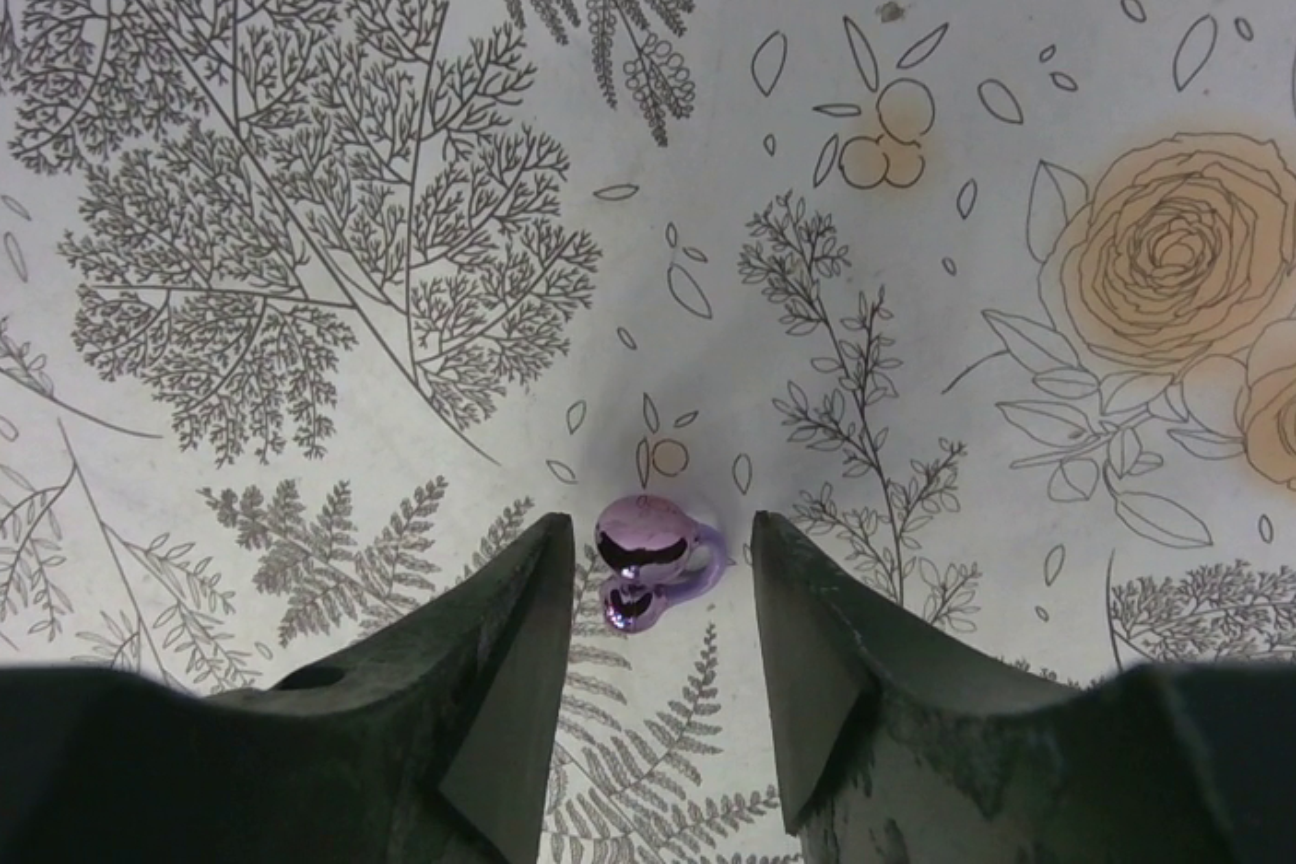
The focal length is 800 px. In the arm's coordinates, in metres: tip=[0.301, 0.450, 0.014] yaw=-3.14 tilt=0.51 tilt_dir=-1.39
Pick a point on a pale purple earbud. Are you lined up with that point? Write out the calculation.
Pale purple earbud: pixel (648, 551)
Going straight down, the gripper lands at: (664, 515)
Error right in the picture ≈ -0.003 m
Error up in the picture ≈ -0.007 m
Picture right, in the arm's axes = (cos(yaw), sin(yaw)) = (cos(-3.14), sin(-3.14)) = (-1.000, -0.002)
Picture up, in the arm's axes = (-sin(yaw), cos(yaw)) = (0.002, -1.000)
Move = error right × picture right + error up × picture up = -0.003 × (-1.000, -0.002) + (-0.007) × (0.002, -1.000) = (0.003, 0.007) m
Goal = tip + move = (0.301, 0.450) + (0.003, 0.007) = (0.304, 0.457) m
Distance to move = √(0.003² + 0.007²) = 0.008 m
Lined up (within 0.02 m)? 0.008 < 0.02, so yes
